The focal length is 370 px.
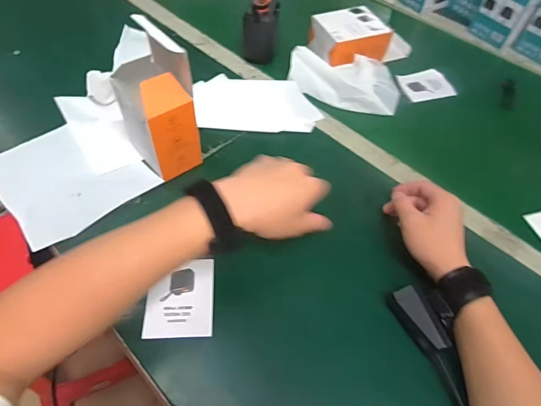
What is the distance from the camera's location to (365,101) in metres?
0.61

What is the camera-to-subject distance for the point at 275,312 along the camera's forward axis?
1.440 feet

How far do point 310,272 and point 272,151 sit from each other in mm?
202

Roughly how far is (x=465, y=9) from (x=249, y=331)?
847 mm

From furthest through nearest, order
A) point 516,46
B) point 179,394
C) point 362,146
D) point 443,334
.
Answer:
point 516,46 > point 362,146 > point 179,394 > point 443,334

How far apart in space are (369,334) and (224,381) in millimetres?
173

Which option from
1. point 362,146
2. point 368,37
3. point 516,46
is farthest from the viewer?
point 516,46

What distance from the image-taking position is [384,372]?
378 millimetres

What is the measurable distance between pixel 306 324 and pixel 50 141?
0.45m

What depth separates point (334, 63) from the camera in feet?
2.20

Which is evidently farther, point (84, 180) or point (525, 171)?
point (525, 171)

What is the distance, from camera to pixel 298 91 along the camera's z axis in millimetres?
631

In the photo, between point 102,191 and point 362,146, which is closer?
point 102,191

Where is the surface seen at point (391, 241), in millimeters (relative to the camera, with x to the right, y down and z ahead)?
(147, 47, 449)

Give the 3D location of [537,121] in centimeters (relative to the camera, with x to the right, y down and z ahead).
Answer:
(57.3, -17.6, 79.8)

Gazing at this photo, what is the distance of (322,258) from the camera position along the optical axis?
1.406ft

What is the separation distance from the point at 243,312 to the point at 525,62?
0.79m

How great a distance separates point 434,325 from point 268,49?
530 mm

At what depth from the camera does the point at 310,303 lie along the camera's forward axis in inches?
16.84

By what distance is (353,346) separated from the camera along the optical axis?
0.40 metres

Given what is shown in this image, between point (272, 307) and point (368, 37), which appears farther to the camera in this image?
point (368, 37)

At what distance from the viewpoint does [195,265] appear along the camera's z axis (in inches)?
16.79

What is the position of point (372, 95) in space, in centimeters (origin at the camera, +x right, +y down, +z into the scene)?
(16.9, -17.9, 61.6)
